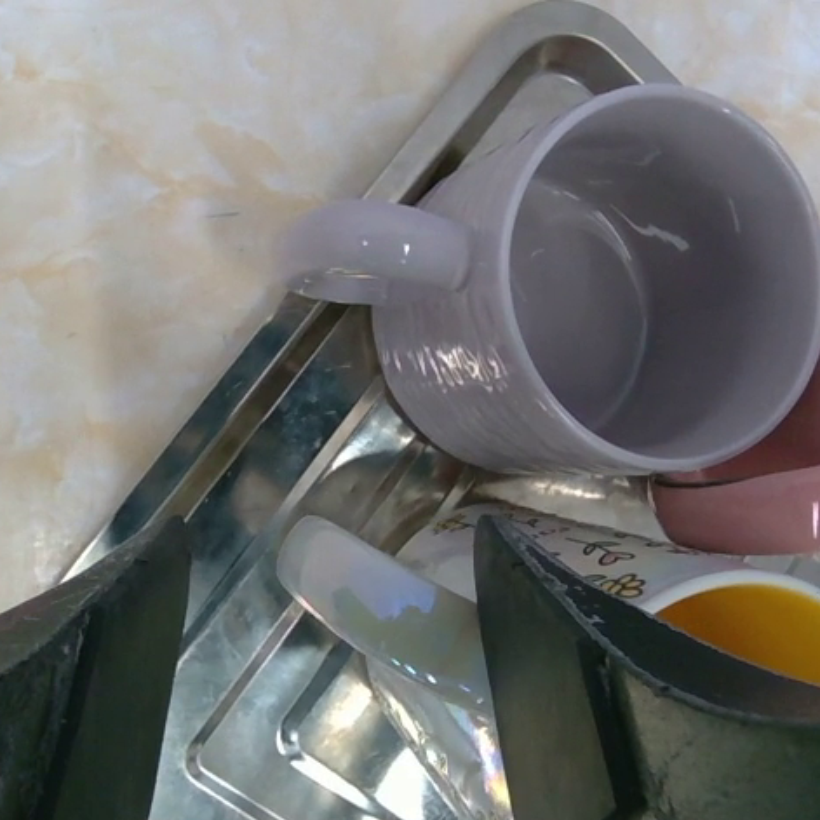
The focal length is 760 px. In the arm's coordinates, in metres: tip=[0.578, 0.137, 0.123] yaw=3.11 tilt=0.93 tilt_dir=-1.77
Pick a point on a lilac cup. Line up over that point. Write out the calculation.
Lilac cup: pixel (639, 279)
Going straight down, the gripper lands at: (271, 498)
Offset right in the picture ≈ 0.125 m
Offset up in the picture ≈ 0.075 m
Picture right, in the arm's axes = (cos(yaw), sin(yaw)) = (cos(3.11), sin(3.11)) = (-1.000, 0.032)
Picture up, in the arm's axes = (-sin(yaw), cos(yaw)) = (-0.032, -1.000)
Move = offset right × picture right + offset up × picture up = 0.125 × (-1.000, 0.032) + 0.075 × (-0.032, -1.000) = (-0.127, -0.071) m
Target = tip + move = (0.578, 0.137) + (-0.127, -0.071) = (0.451, 0.066) m
Distance to move = √((-0.127)² + (-0.071)²) = 0.145 m
Lined up already (within 0.02 m)? 0.145 ≥ 0.02, so no
